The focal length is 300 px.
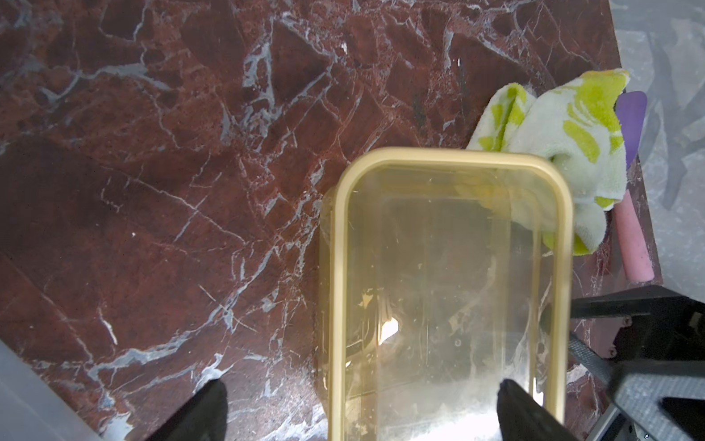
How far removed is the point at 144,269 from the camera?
166mm

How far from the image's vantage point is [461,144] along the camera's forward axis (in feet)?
0.827

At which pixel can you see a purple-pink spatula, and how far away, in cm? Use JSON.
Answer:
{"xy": [631, 238], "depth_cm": 32.6}

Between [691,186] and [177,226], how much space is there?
0.597 metres

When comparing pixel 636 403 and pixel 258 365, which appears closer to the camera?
pixel 636 403

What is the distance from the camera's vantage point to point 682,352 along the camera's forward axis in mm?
160

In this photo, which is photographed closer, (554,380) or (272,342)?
(554,380)

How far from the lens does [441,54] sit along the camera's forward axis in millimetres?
241

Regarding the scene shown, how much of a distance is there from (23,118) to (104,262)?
70 millimetres

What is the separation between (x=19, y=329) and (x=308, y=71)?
19.6cm

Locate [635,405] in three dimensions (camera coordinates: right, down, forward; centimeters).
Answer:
(10.9, 6.7, 10.9)

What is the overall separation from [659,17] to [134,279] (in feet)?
1.897

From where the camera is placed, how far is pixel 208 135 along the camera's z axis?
6.94 inches

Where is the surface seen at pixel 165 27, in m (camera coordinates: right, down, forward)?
(-0.099, -0.096, 0.167)

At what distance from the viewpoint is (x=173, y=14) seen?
0.168 metres

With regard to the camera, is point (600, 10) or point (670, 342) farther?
point (600, 10)

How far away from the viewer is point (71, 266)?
15.4 cm

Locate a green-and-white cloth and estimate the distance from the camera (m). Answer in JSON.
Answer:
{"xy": [560, 145], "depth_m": 0.200}

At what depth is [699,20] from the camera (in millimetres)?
323
